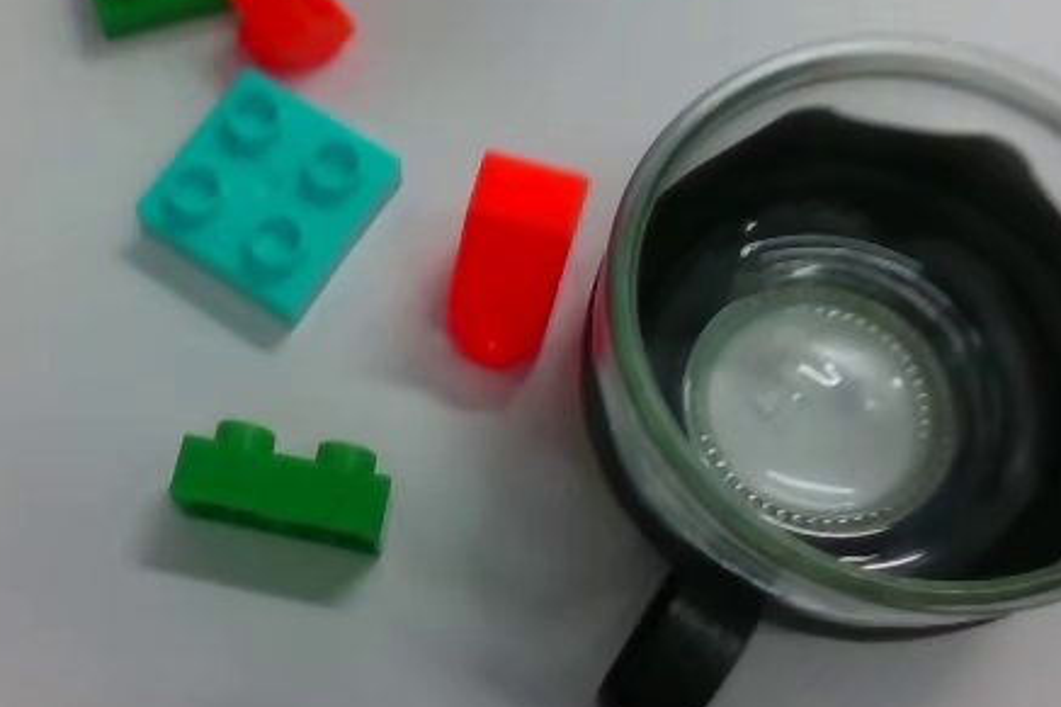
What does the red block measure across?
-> 1.6 centimetres.
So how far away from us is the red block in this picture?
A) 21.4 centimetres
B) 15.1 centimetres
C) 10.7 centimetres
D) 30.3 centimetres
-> A) 21.4 centimetres
